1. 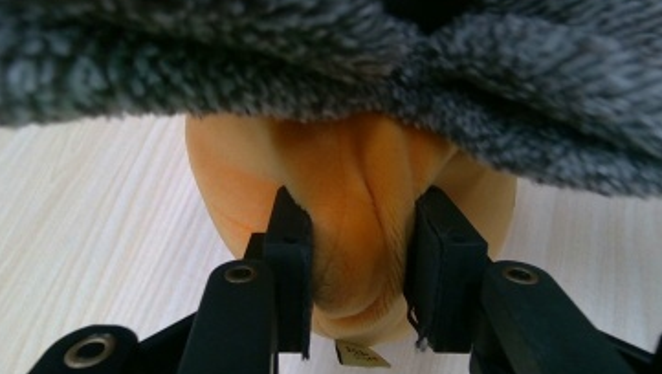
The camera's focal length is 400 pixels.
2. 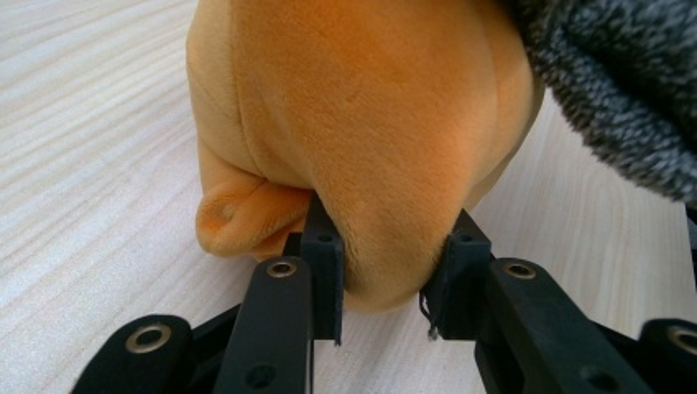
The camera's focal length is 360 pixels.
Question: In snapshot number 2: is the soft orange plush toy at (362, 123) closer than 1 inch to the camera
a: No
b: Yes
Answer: a: No

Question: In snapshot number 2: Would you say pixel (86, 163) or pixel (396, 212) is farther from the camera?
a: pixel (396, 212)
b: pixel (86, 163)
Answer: b: pixel (86, 163)

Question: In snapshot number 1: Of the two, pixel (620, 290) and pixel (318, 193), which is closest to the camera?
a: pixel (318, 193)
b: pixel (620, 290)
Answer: a: pixel (318, 193)

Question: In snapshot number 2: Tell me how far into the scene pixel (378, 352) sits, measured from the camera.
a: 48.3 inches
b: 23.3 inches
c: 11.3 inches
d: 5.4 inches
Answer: d: 5.4 inches

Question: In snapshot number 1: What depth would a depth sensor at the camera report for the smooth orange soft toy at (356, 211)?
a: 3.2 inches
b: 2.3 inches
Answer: a: 3.2 inches

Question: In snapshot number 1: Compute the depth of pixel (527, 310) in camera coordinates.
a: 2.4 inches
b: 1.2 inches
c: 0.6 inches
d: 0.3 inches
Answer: a: 2.4 inches

